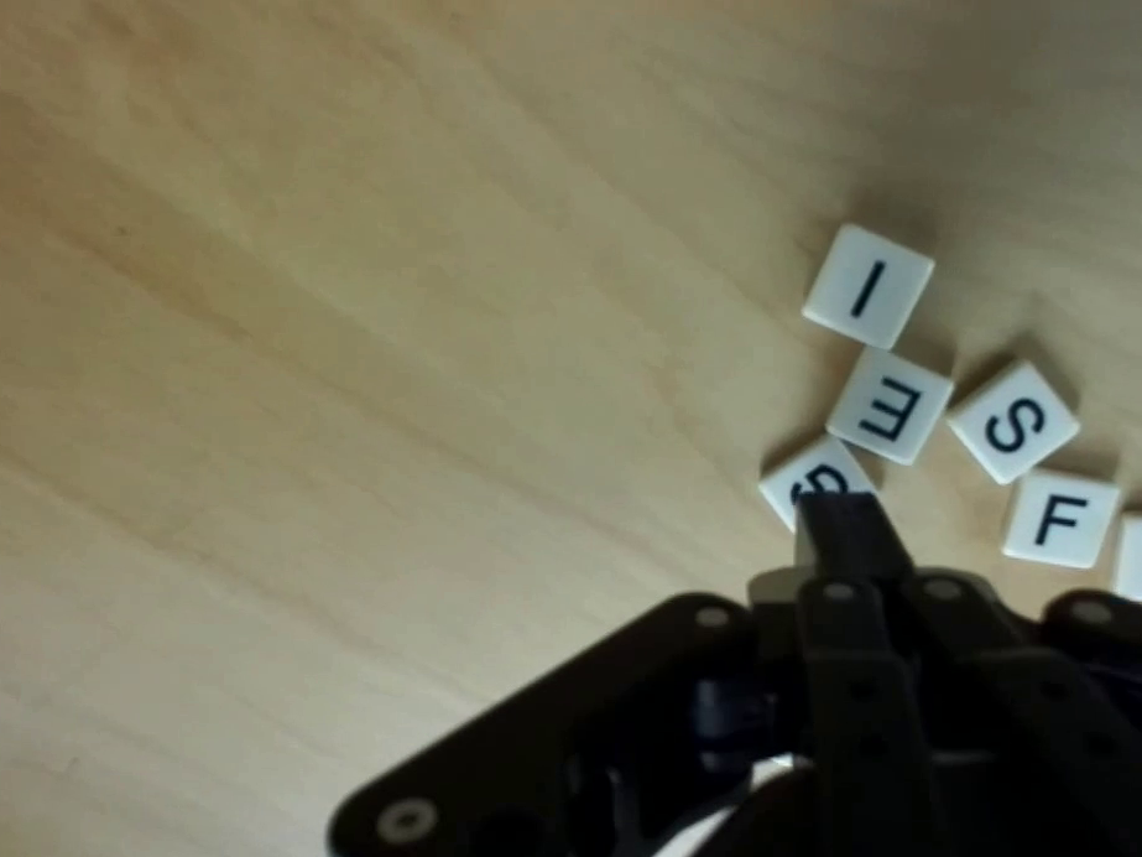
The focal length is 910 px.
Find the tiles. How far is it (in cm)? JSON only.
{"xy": [892, 408], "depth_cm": 17.3}
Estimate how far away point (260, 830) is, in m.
0.220
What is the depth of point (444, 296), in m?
0.174
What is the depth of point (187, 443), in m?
0.187
